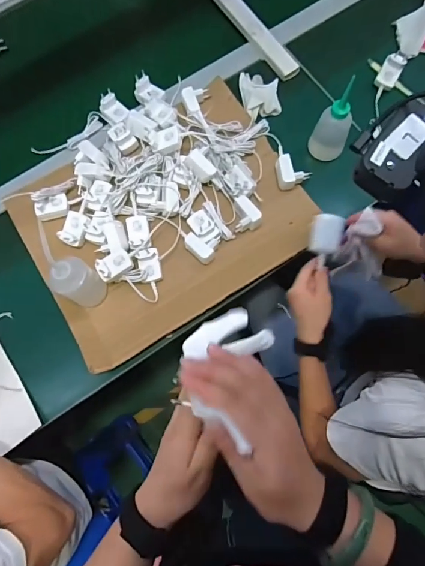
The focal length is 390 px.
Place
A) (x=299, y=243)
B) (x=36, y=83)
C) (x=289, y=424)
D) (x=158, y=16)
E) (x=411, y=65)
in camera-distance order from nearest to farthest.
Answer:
(x=289, y=424) → (x=299, y=243) → (x=411, y=65) → (x=36, y=83) → (x=158, y=16)

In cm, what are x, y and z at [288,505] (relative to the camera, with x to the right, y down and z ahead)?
(5.8, 17.1, 29.7)

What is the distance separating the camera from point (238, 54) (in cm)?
82.4

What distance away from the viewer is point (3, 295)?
28.64 inches

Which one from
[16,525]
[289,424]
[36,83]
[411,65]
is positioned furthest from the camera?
[36,83]

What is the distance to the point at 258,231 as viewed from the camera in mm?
733

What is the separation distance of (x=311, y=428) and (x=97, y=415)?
0.810m

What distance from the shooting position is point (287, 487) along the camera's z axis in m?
0.293

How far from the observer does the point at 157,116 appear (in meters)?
0.757

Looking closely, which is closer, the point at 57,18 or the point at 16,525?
the point at 16,525

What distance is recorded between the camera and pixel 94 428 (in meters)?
1.188

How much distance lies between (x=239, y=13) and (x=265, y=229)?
0.491m

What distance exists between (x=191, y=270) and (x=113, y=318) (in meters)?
0.168

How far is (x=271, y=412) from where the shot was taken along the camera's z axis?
1.033 ft

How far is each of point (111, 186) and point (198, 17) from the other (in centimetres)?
56.2

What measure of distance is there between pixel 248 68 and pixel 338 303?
53.7 centimetres

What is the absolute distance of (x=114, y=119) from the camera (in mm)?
786

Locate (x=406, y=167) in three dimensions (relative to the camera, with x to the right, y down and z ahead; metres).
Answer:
(0.168, -0.100, 0.335)

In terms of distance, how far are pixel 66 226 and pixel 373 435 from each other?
59.0 cm

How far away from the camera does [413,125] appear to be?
1.154ft

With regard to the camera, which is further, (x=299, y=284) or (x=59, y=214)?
(x=59, y=214)

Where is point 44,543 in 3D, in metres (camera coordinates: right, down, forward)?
(-0.222, 0.343, 0.510)
